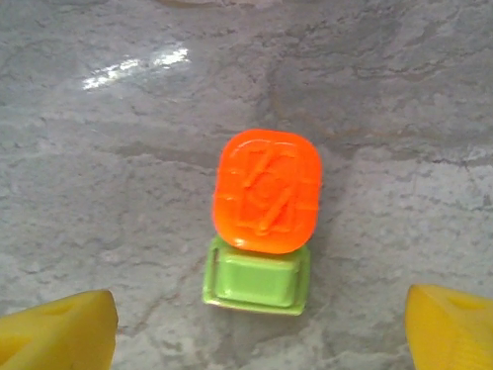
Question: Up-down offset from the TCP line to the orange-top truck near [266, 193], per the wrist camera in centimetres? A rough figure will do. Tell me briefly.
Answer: Approximately 3 cm up.

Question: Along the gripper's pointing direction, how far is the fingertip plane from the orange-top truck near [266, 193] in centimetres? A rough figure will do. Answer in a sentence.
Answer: I'd say 1 cm.

